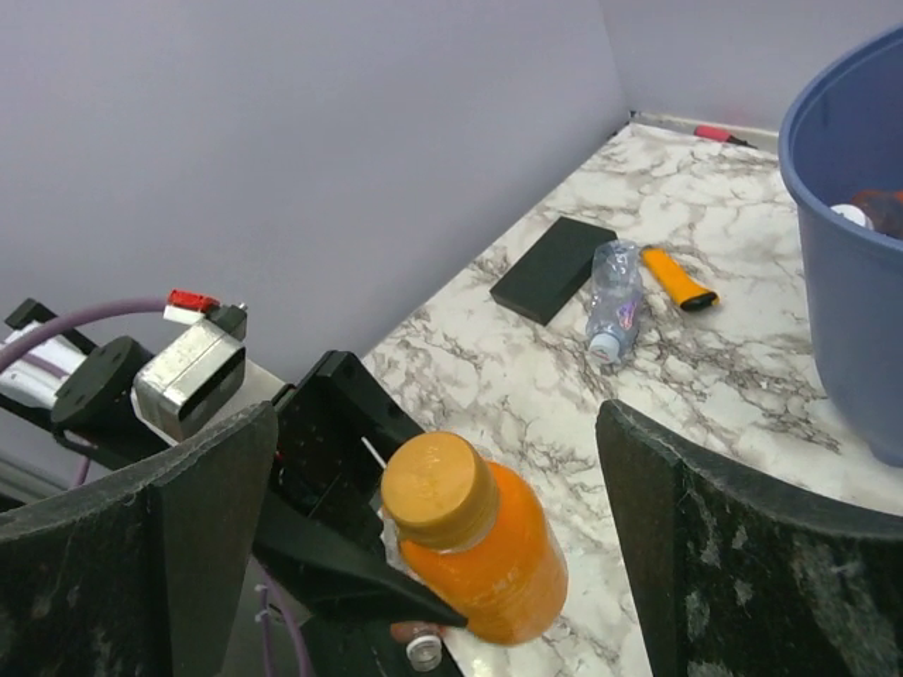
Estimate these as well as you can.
[INFO] the orange bottle width estimate: 0.056 m.
[INFO] camera-to-orange bottle distance: 0.199 m.
